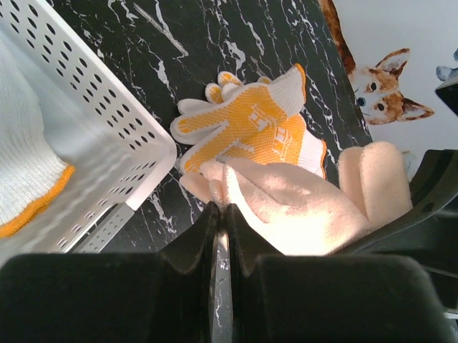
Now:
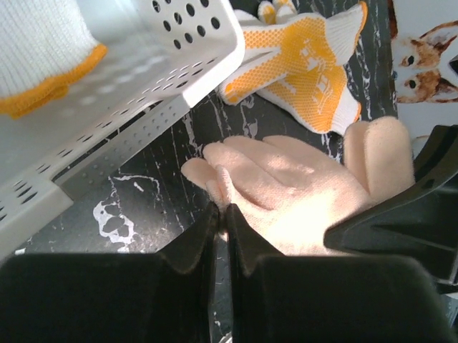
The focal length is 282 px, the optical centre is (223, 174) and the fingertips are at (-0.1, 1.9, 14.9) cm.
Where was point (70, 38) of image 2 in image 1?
[44, 169]
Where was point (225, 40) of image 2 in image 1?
[160, 146]
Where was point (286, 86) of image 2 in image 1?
[243, 148]
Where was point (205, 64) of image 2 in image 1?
[148, 167]
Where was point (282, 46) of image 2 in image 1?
[229, 119]
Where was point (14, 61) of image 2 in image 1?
[4, 199]
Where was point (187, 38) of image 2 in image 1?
[137, 143]
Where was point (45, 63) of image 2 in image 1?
[27, 193]
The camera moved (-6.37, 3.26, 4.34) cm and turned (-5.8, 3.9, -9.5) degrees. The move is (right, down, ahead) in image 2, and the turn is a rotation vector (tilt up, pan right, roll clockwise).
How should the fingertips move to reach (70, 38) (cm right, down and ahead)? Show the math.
Match in image 1: (44, 169)
Lens distortion: small
Without the rotation = (44, 169) rotated by (5.8, -3.9, 9.5) degrees = (19, 106)
Shift in y = 106 − 38 = 68 px
Pixels from centre = 106 − 174 = -68 px
Depth = (focal length × move down − pixels from centre × move ahead) ÷ shift = (282 × 3.26 − (-68) × 4.34) ÷ 68 = (919.32 − (-295.12)) ÷ 68 = 1214.44 ÷ 68 = 17.9 cm
Right of the camera ≈ -9.9 cm
Down from the camera ≈ -8.7 cm
From the fingertips = (right, down, depth) − fingertips = (-9.9, -8.7, 17.9) − (-0.1, 1.9, 14.9) = (-9.8, -10.6, 3.0) cm
Would the fingertips close on that exact spot? no
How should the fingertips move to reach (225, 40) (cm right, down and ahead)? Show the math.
Match in image 1: (160, 146)
Lens distortion: small
Without the rotation = (160, 146) rotated by (5.8, -3.9, 9.5) degrees = (146, 104)
Shift in x = 146 − 225 = -79 px
Pixels from centre = 146 − 223 = -77 px
Depth = (focal length × move right − pixels from centre × move ahead) ÷ shift = (282 × (-6.37) − (-77) × 4.34) ÷ (-79) = (-1796.34 − (-334.18)) ÷ (-79) = -1462.16 ÷ (-79) = 18.5 cm
Right of the camera = (x − centre x) × depth ÷ focal length = (225 − 223) × 18.5 ÷ 282 = 0.1 cm
Down from the camera = (y − centre y) × depth ÷ focal length = (40 − 174) × 18.5 ÷ 282 = -8.8 cm
From the fingertips = (right, down, depth) − fingertips = (0.1, -8.8, 18.5) − (-0.1, 1.9, 14.9) = (0.2, -10.7, 3.6) cm
Would the fingertips close on that exact spot? no
